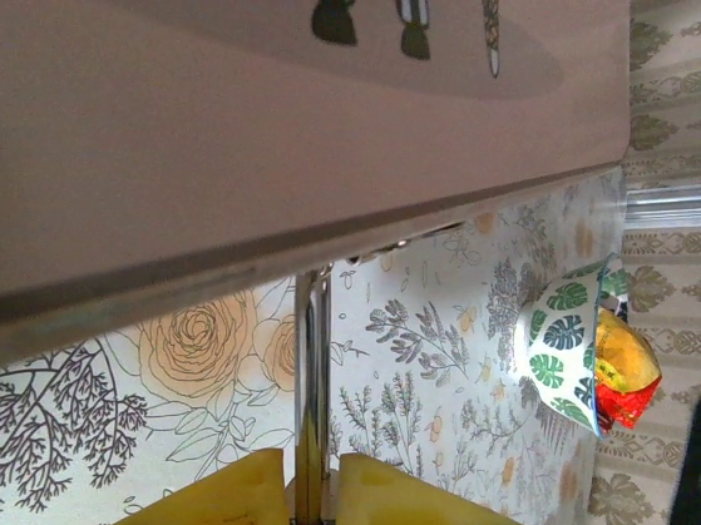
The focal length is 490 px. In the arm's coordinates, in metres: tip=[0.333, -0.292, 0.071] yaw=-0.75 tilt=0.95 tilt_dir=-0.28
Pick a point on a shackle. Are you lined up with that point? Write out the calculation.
Shackle: pixel (311, 351)
Where the gripper would land if lowered vertically: (153, 426)
Gap right in the picture ≈ -0.010 m (measured in the arm's xy plane; from this camera angle, the point appears right of the landing spot)
Gap up in the picture ≈ 0.027 m
Picture right, in the arm's axes = (cos(yaw), sin(yaw)) = (cos(-0.75), sin(-0.75)) = (0.732, -0.682)
Picture up, in the arm's axes = (-sin(yaw), cos(yaw)) = (0.682, 0.732)
Move = gap right × picture right + gap up × picture up = -0.010 × (0.732, -0.682) + 0.027 × (0.682, 0.732) = (0.011, 0.027) m
Goal = tip + move = (0.333, -0.292) + (0.011, 0.027) = (0.344, -0.265) m
Distance to move = √(0.011² + 0.027²) = 0.029 m
Lined up (within 0.02 m)? 0.029 ≥ 0.02, so no
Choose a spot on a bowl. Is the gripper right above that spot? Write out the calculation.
Bowl: pixel (562, 357)
Where the gripper would land if lowered vertically: (153, 426)
Gap right in the picture ≈ 0.251 m
Gap up in the picture ≈ -0.018 m (measured in the arm's xy plane; from this camera angle, the point appears above the landing spot)
Picture right, in the arm's axes = (cos(yaw), sin(yaw)) = (cos(-0.75), sin(-0.75)) = (0.732, -0.682)
Picture up, in the arm's axes = (-sin(yaw), cos(yaw)) = (0.682, 0.732)
Move = gap right × picture right + gap up × picture up = 0.251 × (0.732, -0.682) + (-0.018) × (0.682, 0.732) = (0.171, -0.184) m
Goal = tip + move = (0.333, -0.292) + (0.171, -0.184) = (0.504, -0.476) m
Distance to move = √(0.171² + (-0.184)²) = 0.251 m
Lined up (within 0.02 m)? 0.251 ≥ 0.02, so no
